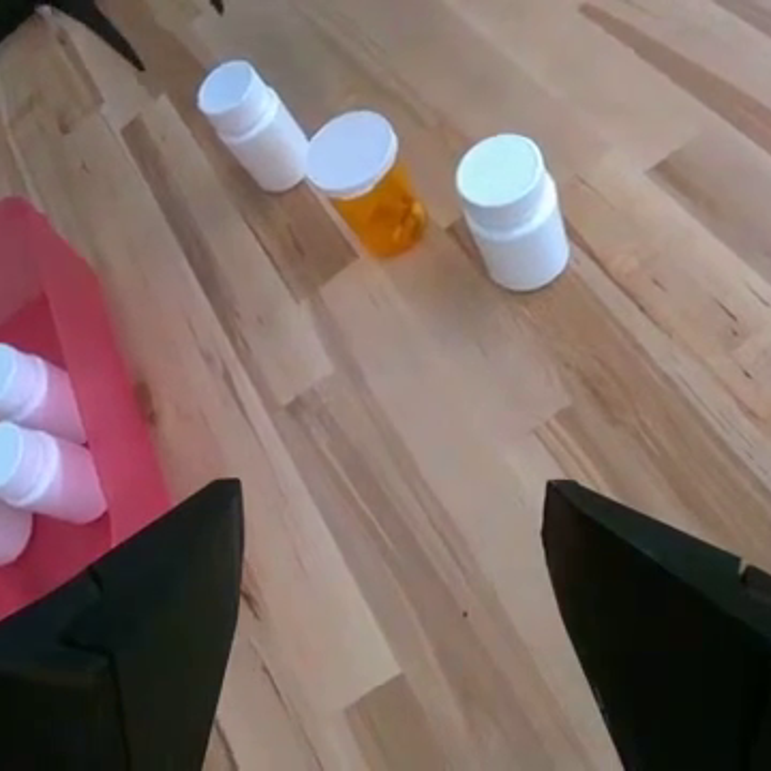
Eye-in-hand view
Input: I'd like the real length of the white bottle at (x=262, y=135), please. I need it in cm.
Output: 7.7
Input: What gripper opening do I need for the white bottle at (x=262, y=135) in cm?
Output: 3.8
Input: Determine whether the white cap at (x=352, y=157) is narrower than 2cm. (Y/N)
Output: N
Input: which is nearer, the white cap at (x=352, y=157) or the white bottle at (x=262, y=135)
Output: white cap
